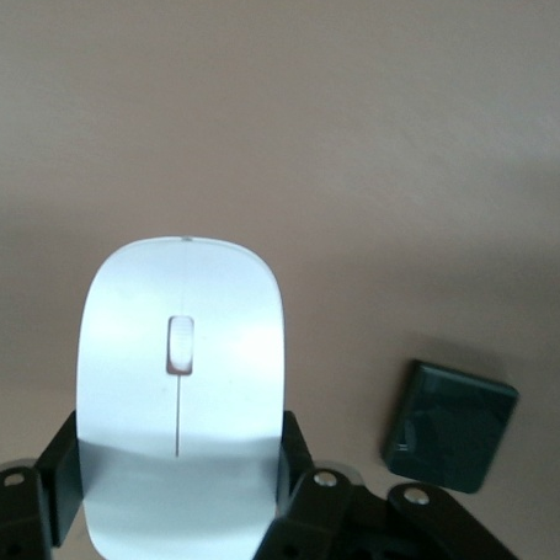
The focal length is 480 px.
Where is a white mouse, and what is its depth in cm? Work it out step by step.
Position in the image: (181, 353)
Edge pixels: (76, 398), (282, 398)
Size in pixels = 282 - 76 = 206 px
Actual size ~ 5.2 cm
Depth = focal length * actual size / size in pixels = 480 * 5.2 / 206 = 12.1 cm
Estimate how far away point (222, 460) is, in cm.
12.1
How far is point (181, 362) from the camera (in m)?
0.118
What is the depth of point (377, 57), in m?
0.305
